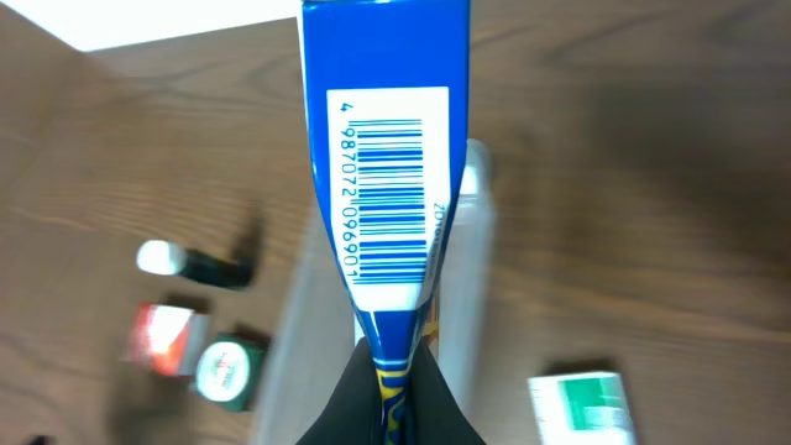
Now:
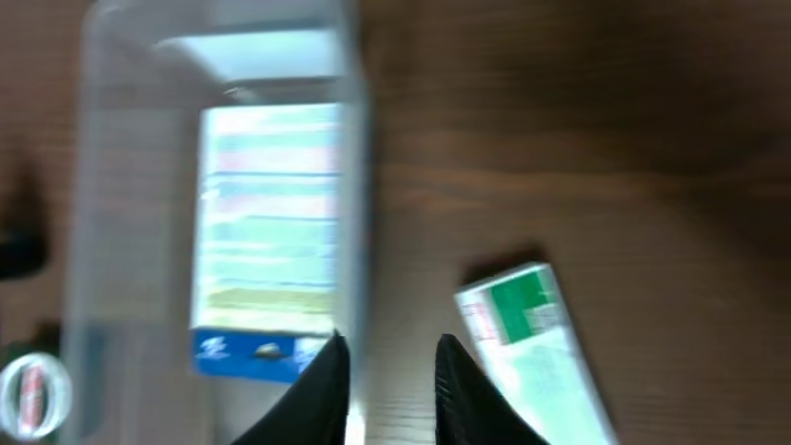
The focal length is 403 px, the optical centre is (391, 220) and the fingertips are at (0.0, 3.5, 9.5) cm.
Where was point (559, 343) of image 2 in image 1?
[614, 444]
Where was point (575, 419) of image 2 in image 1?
out of view
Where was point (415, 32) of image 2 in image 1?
[533, 177]
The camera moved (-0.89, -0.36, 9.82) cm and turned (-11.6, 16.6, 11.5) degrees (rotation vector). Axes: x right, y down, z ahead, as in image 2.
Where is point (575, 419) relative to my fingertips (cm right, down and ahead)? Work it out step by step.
Same point in image 1: out of view, so can't triangulate
Estimated depth ~ 22.0 cm
Right of the camera ~ 10.2 cm
Down from the camera ~ 11.0 cm
From the fingertips = (right, down, depth) - fingertips = (10.2, 11.0, 22.0) - (0.0, 3.5, 9.5) = (10.2, 7.5, 12.5) cm
Between the fingers? no
